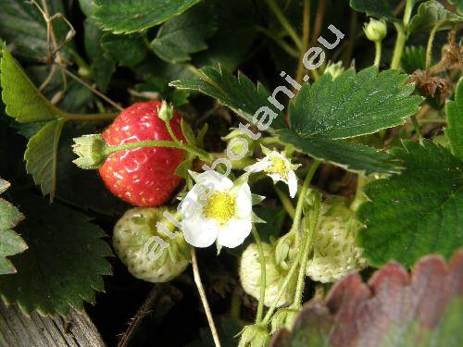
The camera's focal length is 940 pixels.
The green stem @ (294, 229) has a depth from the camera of 25.1 cm.
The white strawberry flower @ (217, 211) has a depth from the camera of 24.9 cm.
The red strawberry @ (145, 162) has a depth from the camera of 26.5 cm.
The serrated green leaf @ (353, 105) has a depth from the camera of 25.2 cm.
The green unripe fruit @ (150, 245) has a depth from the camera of 26.5 cm.
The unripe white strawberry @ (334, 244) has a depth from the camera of 25.9 cm.
